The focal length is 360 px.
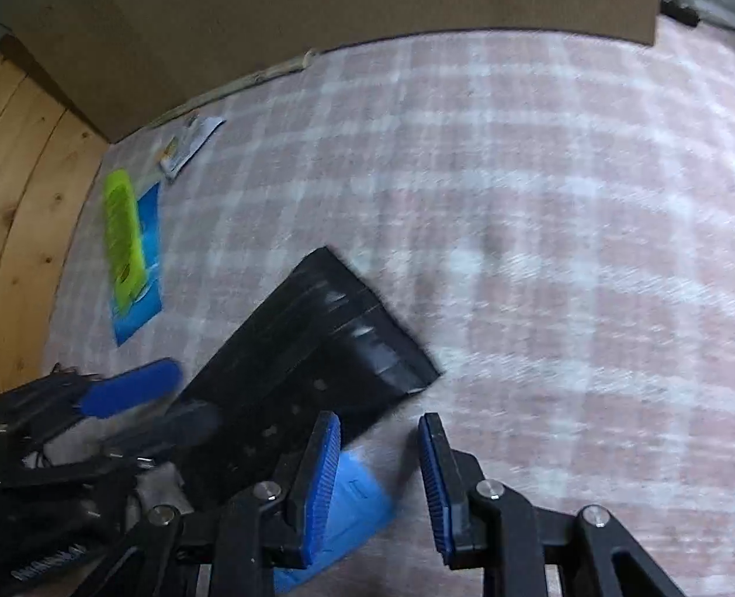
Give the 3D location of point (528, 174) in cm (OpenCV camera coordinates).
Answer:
(6.8, -5.4, 13.6)

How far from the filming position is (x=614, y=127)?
0.128m

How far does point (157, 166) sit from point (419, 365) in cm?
28.9

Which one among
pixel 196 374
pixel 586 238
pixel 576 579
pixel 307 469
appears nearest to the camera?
pixel 576 579

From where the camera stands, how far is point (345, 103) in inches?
7.52

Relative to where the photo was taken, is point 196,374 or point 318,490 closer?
point 318,490

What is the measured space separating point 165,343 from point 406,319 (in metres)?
0.151

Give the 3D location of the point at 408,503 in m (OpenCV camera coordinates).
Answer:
(0.016, 0.079, 0.122)

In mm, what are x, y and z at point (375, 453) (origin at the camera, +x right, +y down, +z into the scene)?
(3, 61, 133)

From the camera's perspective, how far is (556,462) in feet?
0.338

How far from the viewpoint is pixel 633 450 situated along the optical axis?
0.304 ft

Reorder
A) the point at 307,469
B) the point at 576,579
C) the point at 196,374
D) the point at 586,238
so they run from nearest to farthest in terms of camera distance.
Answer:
the point at 576,579 < the point at 307,469 < the point at 586,238 < the point at 196,374

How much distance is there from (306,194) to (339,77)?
95mm

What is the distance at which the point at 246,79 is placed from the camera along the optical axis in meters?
0.250

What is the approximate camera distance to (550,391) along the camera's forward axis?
11.1cm

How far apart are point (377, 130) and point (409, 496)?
173 millimetres

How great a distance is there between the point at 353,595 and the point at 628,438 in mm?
130

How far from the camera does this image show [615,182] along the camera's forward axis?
122mm

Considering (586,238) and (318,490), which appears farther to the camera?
(586,238)

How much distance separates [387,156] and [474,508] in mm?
152

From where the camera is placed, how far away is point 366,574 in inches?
4.66

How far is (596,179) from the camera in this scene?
0.410 feet
